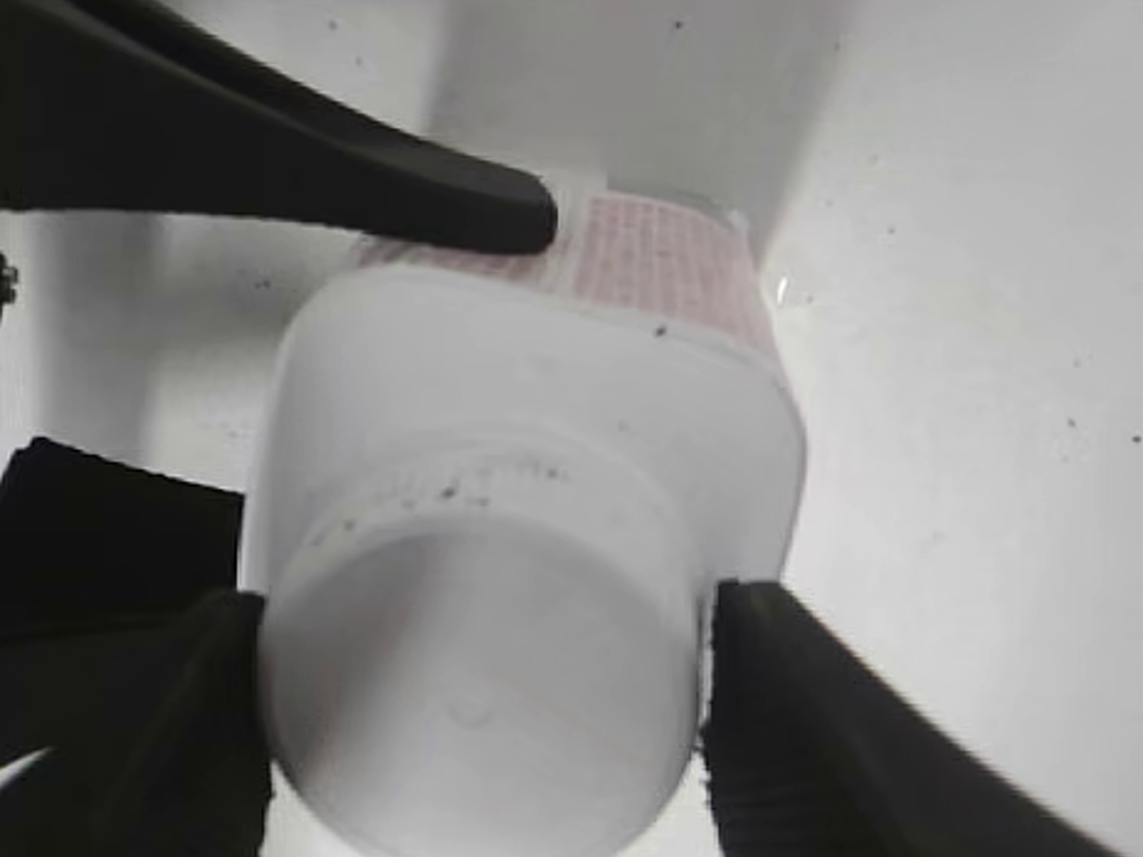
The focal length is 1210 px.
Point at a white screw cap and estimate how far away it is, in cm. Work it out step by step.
Position in the image: (480, 702)
Endpoints: (261, 672), (693, 720)
Span in the image = sqrt((693 - 261)^2 + (720 - 672)^2) = 435 px
Actual span: about 3.7 cm
Distance from the camera = focal length * actual span / span in the image = 1210 * 3.7 / 435 = 10.3 cm
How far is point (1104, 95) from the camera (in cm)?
18.4
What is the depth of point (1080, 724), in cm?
24.0
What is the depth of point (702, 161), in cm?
19.6
